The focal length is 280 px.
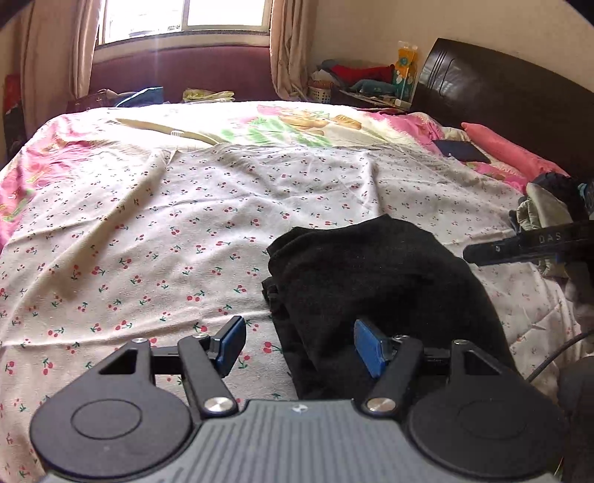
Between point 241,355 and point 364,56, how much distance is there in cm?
249.0

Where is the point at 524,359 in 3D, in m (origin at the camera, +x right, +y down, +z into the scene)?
(0.277, 0.125, 0.236)

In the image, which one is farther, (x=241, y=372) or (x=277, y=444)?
(x=241, y=372)

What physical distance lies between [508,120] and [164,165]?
1380 mm

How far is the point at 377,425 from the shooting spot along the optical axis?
5.3 centimetres

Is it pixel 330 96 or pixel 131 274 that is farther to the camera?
pixel 330 96

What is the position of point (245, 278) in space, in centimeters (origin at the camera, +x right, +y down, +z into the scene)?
(-5.7, 2.2, 29.4)

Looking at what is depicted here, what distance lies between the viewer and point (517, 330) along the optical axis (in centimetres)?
27.0

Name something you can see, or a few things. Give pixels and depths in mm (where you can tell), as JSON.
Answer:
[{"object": "white sheet", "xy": [208, 208], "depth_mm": 371}, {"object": "black pants", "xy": [375, 282]}, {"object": "pink blanket", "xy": [45, 149]}]

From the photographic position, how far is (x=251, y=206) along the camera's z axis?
0.400 meters

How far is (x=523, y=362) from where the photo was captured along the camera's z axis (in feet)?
0.765

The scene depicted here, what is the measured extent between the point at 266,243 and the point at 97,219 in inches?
9.44

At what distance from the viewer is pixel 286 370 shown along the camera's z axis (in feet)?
0.711

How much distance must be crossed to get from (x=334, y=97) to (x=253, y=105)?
1142mm

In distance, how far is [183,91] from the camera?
1.582m

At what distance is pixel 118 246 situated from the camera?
0.278 meters

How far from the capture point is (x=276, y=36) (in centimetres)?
153.8

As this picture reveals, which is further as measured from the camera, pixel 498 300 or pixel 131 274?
pixel 498 300
